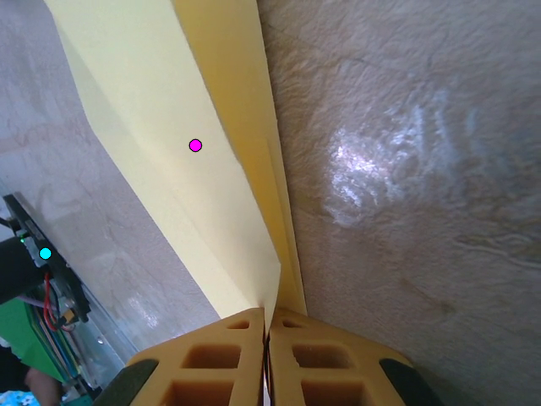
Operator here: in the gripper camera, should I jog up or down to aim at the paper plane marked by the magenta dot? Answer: Up from the camera's view.
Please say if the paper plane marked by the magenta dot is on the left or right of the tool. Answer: Should be left.
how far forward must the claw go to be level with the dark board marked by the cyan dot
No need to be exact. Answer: Around 21 cm to go.
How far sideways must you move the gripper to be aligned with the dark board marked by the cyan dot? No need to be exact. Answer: Approximately 24 cm left.
